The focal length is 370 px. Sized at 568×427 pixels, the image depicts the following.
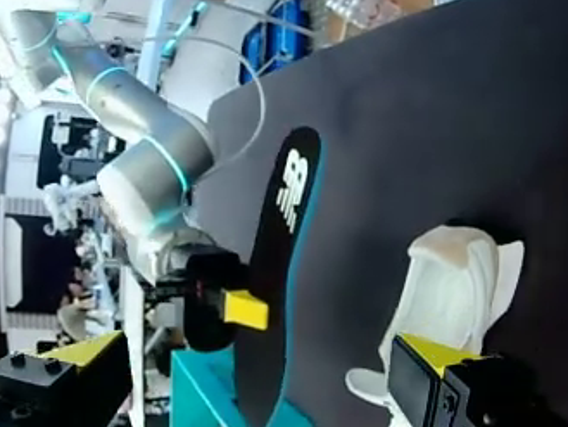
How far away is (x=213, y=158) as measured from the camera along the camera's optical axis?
0.52 m

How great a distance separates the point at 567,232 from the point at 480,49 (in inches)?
8.85

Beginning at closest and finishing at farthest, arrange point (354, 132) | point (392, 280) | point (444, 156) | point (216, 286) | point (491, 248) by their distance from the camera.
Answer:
point (491, 248), point (216, 286), point (444, 156), point (392, 280), point (354, 132)

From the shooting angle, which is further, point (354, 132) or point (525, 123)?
point (354, 132)

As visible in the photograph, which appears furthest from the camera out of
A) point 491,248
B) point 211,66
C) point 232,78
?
point 211,66

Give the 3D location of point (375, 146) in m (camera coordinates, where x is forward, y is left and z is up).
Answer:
(0.496, -0.129, 0.094)

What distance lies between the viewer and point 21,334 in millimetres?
4630

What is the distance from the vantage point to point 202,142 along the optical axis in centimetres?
50.3

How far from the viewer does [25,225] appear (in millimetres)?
4665

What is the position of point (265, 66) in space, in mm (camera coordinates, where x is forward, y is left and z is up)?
(2070, 107, 881)

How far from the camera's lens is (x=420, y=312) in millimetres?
323

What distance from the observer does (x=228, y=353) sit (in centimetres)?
81.3

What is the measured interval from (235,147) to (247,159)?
0.272 ft

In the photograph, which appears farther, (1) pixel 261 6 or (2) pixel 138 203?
(1) pixel 261 6

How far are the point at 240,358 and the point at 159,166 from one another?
0.926 ft

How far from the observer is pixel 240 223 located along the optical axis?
2.736ft

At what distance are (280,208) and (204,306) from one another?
15.0cm

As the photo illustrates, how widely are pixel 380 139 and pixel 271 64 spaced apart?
1692 mm

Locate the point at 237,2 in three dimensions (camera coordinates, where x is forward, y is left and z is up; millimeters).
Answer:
(1992, 276, 1310)

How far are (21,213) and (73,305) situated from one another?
2062 mm

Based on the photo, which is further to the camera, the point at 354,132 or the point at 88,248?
the point at 88,248

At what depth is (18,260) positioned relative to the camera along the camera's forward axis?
4.62 metres

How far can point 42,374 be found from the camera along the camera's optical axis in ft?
0.21
